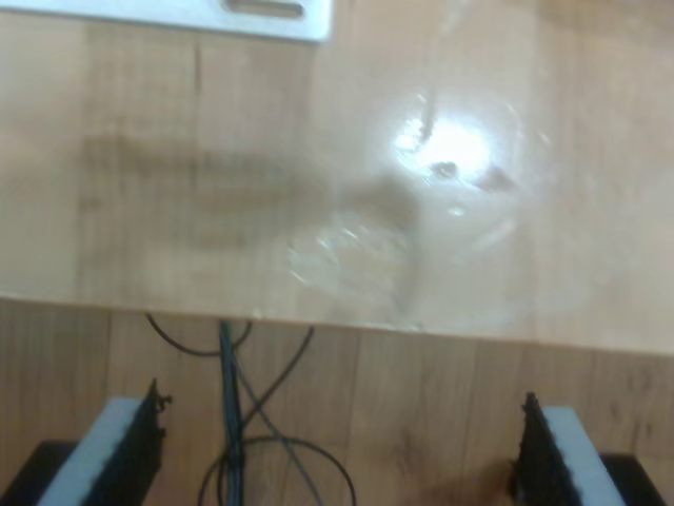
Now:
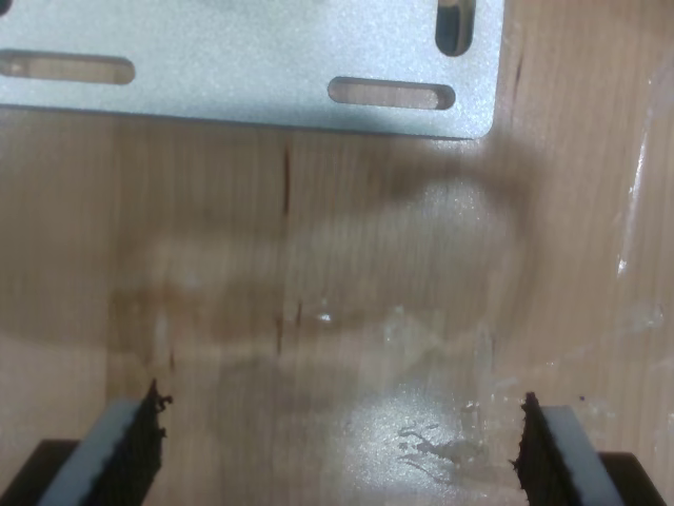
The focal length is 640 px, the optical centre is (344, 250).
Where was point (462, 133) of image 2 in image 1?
[310, 34]
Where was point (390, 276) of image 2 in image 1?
[268, 134]
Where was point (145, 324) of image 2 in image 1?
[104, 160]
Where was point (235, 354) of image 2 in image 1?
[164, 184]
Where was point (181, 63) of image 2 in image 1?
out of view
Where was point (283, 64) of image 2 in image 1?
out of view
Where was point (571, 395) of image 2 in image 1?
[393, 222]
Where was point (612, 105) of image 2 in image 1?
[414, 22]
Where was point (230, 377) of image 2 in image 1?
[161, 200]
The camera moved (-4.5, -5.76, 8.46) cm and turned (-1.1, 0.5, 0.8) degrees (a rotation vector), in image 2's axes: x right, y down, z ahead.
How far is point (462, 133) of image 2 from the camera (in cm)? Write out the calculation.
In image 1: (310, 34)
Lens distortion: small
With the camera's turn undone = (310, 34) rotated by (1.1, -0.5, -0.8) degrees = (301, 21)
Parallax in x = 301 - 462 = -161 px
Pixels from centre = 301 - 344 = -43 px
Depth = (focal length * move right - pixels from centre * move ahead) / parallax = (640 * (-4.5) - (-43) * 8.46) / (-161) = (-2880 - (-363.78)) / (-161) = -2516.22 / (-161) = 15.6 cm
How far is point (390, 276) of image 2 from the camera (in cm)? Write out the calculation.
In image 1: (268, 134)
Lens distortion: small
With the camera's turn undone = (268, 134) rotated by (1.1, -0.5, -0.8) degrees = (260, 122)
Parallax in y = 122 - 276 = -154 px
Pixels from centre = 122 - 250 = -128 px
Depth = (focal length * move down - pixels from centre * move ahead) / parallax = (640 * (-5.76) - (-128) * 8.46) / (-154) = (-3686.4 - (-1082.88)) / (-154) = -2603.52 / (-154) = 16.9 cm
